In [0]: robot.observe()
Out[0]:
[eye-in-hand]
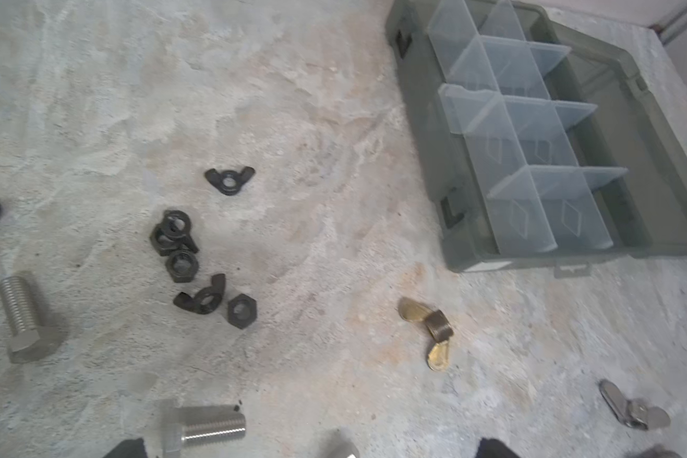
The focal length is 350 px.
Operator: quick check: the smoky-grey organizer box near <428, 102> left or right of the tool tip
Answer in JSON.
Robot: {"estimate": "right"}
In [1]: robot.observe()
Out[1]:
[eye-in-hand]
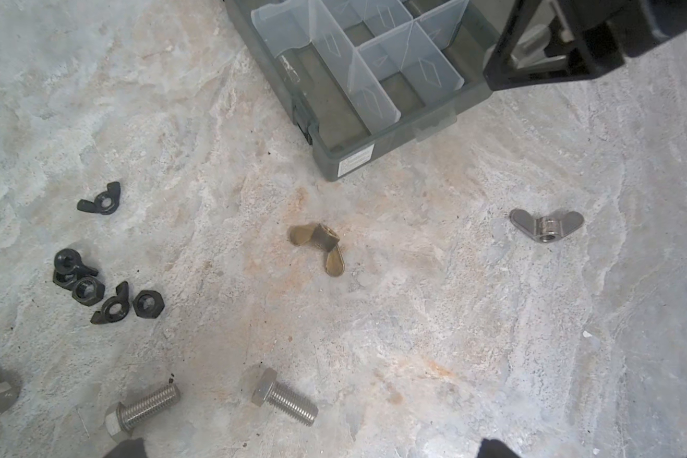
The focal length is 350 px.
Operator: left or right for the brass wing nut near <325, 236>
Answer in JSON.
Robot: {"estimate": "right"}
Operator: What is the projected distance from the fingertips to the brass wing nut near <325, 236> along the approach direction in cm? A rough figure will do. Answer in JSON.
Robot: {"estimate_cm": 21}
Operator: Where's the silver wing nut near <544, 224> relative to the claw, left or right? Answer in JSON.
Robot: {"estimate": "right"}
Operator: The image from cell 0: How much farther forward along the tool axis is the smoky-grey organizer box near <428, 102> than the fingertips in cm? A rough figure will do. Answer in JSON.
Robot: {"estimate_cm": 29}
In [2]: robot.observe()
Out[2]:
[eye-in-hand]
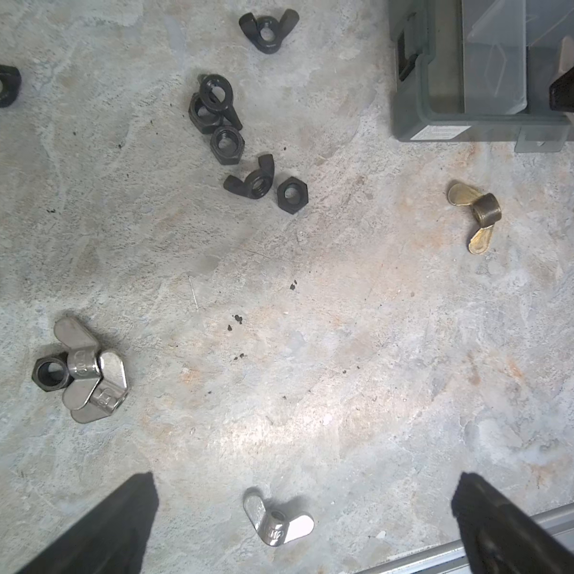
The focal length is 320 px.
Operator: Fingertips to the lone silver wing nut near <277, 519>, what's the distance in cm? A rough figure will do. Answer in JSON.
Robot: {"estimate_cm": 19}
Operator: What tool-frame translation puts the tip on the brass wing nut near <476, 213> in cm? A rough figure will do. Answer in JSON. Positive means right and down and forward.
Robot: {"right_cm": 14, "down_cm": -3, "forward_cm": 21}
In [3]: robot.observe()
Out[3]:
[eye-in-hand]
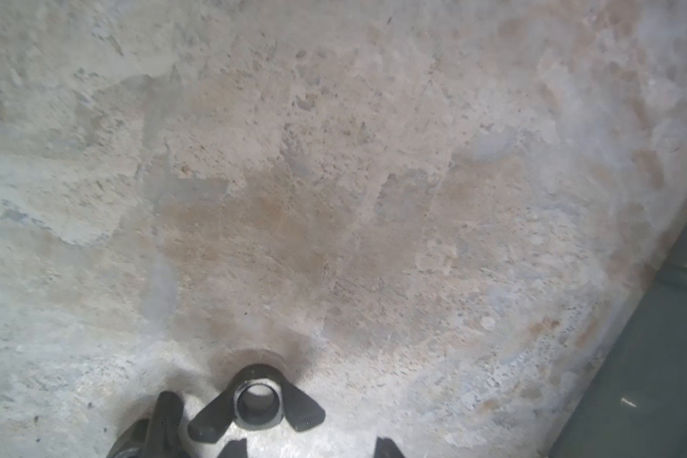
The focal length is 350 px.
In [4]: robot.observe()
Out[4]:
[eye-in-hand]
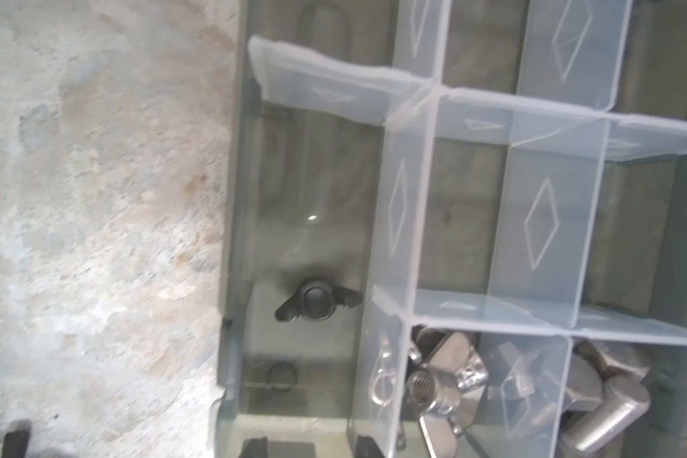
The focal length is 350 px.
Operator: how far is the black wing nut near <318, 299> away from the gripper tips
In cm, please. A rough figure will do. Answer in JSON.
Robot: {"estimate_cm": 8}
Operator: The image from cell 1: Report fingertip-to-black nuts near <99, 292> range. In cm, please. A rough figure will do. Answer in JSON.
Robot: {"estimate_cm": 27}
